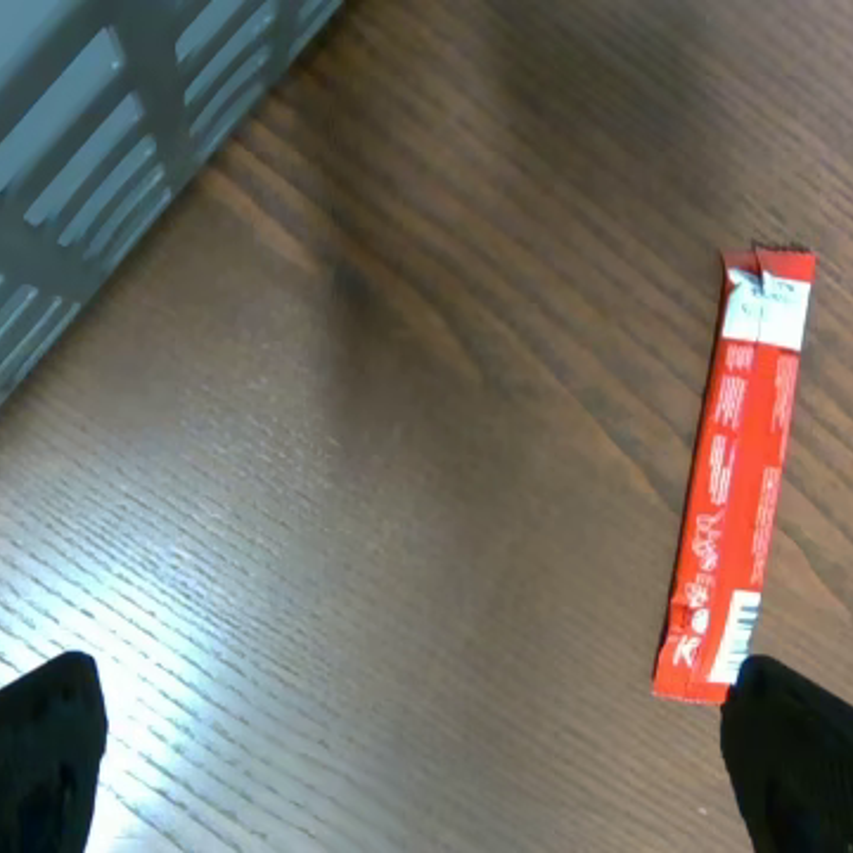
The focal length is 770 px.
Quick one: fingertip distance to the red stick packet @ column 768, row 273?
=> The distance separating the red stick packet from the fingertips is 23 cm.
